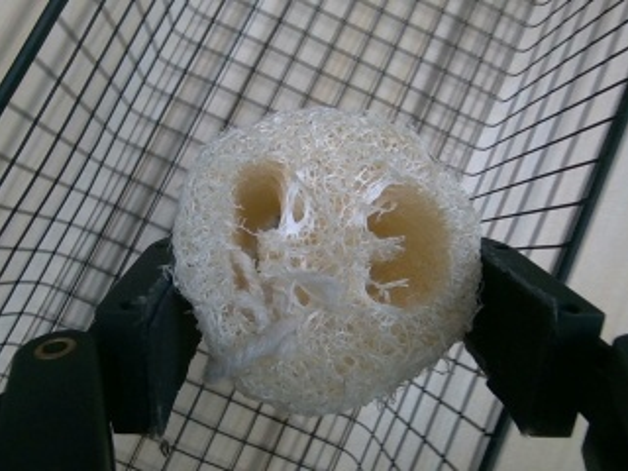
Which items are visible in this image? A pale loofah, a dark wire mesh basket and the dark jaws of a gripper are visible.
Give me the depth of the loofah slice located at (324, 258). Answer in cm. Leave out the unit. 7.9
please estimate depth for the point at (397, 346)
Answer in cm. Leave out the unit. 7.8
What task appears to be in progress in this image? The gripper appears to be picking up or placing a loofah at a wire basket.
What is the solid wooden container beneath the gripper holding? The container is wire mesh, not solid wood.
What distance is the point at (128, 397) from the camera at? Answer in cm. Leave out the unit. 6.7
